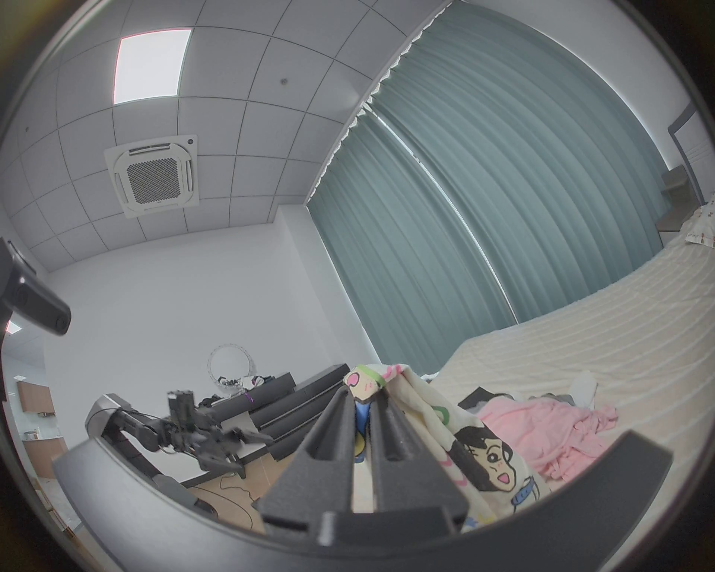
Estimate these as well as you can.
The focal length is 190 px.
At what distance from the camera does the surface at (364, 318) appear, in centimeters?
Approximately 247.2 cm.
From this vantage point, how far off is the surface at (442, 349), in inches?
Around 67.7 in.
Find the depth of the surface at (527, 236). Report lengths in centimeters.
I'd estimate 100.7 cm.
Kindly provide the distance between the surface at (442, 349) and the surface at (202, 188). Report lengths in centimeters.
I get 309.6 cm.
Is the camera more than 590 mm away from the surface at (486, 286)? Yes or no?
yes
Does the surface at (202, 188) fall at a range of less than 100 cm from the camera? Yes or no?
no
